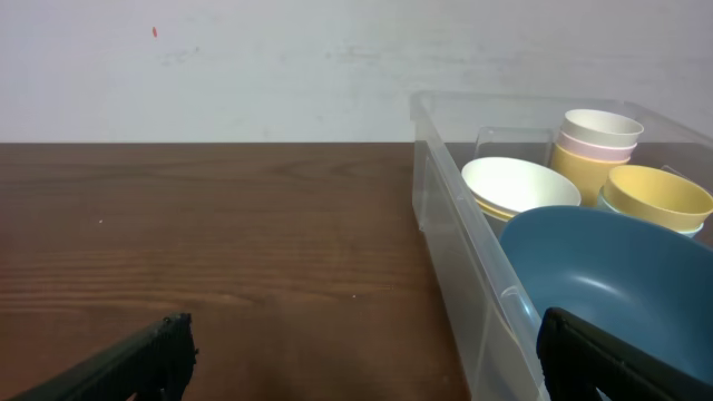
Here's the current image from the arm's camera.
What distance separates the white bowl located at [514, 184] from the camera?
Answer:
The white bowl located at [514, 184] sits about 40.1 centimetres away.
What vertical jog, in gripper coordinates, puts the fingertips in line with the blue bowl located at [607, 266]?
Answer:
The TCP, moving up or down in the end effector's frame to center on the blue bowl located at [607, 266], needs to go 9.9 centimetres down.
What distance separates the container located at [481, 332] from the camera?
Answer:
The container located at [481, 332] sits about 20.6 centimetres away.
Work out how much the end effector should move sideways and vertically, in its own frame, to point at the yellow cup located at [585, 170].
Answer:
In the tool frame, pointing the fingers straight at the yellow cup located at [585, 170] calls for a shift of 24.0 centimetres right and 6.6 centimetres down.
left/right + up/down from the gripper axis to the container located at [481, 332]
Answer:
In the tool frame, pointing the fingers straight at the container located at [481, 332] calls for a shift of 7.1 centimetres right and 8.6 centimetres down.
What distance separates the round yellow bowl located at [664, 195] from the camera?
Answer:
The round yellow bowl located at [664, 195] sits about 30.6 centimetres away.
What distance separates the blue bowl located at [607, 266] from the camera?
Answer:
The blue bowl located at [607, 266] sits about 28.4 centimetres away.
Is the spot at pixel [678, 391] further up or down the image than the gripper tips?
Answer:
In the image, the spot at pixel [678, 391] appears further down.
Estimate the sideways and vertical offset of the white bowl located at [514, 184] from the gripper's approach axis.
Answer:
To line the gripper up with the white bowl located at [514, 184] in its own frame, it should move 17.2 centimetres right and 8.7 centimetres down.
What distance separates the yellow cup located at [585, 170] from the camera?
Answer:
The yellow cup located at [585, 170] sits about 38.0 centimetres away.
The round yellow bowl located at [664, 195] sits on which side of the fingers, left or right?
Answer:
I'd say right.
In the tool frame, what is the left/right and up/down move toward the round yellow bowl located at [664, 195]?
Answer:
To line the gripper up with the round yellow bowl located at [664, 195] in its own frame, it should move 26.2 centimetres right and 5.8 centimetres down.
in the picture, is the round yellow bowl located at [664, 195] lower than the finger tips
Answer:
No.
